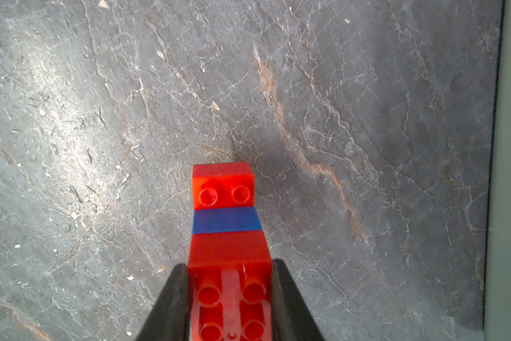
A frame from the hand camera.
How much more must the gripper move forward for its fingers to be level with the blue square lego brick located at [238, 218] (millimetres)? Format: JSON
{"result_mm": 25}

